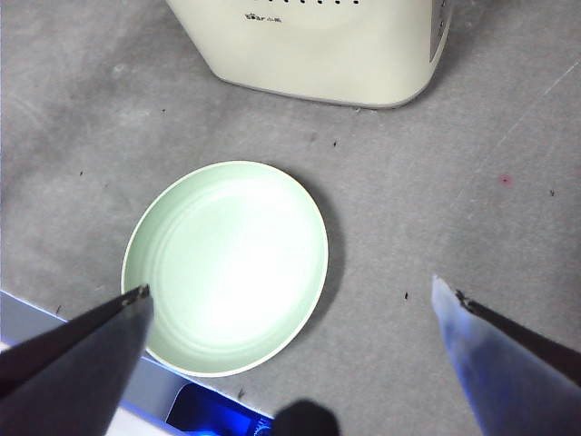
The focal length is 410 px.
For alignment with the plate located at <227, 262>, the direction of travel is left.
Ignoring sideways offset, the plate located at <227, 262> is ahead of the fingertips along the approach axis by 23.1 cm.
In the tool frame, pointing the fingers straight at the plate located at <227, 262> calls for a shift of 6.6 cm to the left and 10.9 cm down.
